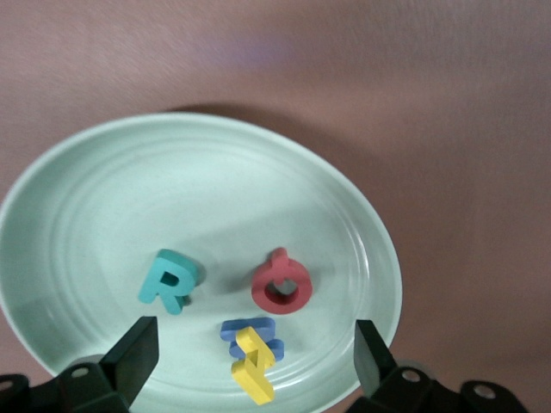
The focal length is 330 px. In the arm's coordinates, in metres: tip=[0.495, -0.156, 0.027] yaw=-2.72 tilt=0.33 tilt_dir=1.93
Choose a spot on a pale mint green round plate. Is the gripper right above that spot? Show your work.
Pale mint green round plate: at (220, 191)
Where the gripper would land: (259, 309)
Error right in the picture ≈ -0.016 m
Error up in the picture ≈ 0.066 m
Picture right, in the arm's axes = (cos(yaw), sin(yaw)) = (cos(-2.72), sin(-2.72)) = (-0.912, -0.409)
Picture up, in the arm's axes = (-sin(yaw), cos(yaw)) = (0.409, -0.912)
Move = error right × picture right + error up × picture up = -0.016 × (-0.912, -0.409) + 0.066 × (0.409, -0.912) = (0.042, -0.054) m
Target = tip + move = (0.495, -0.156) + (0.042, -0.054) = (0.537, -0.210) m
Distance to move = √(0.042² + (-0.054)²) = 0.068 m
Lined up (within 0.02 m)? 0.068 ≥ 0.02, so no
